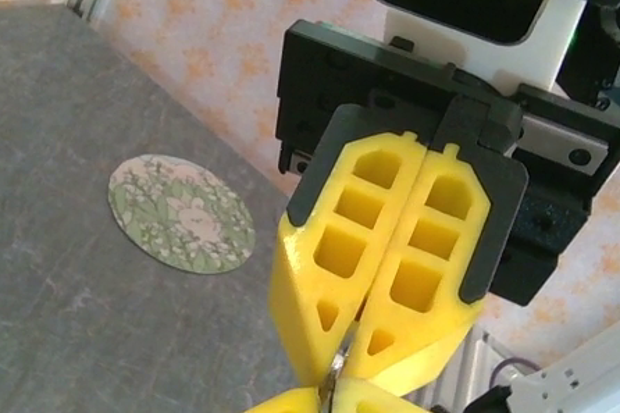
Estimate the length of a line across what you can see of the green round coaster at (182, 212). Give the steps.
Real size ≈ 18.0 cm
Edge pixels: (118, 167), (245, 262)
Size in the image = sqrt((245 - 118)^2 + (262 - 167)^2) = 159 px
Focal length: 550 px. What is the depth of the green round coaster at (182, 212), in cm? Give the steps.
Depth = focal length * real size / size in the image = 550 * 18.0 / 159 = 62.3 cm
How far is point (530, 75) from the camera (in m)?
0.155
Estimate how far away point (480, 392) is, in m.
0.730
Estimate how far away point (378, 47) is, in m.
0.154
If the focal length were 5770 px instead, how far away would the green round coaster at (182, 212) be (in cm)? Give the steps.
Depth = focal length * real size / size in the image = 5770 * 18.0 / 159 = 653.2 cm
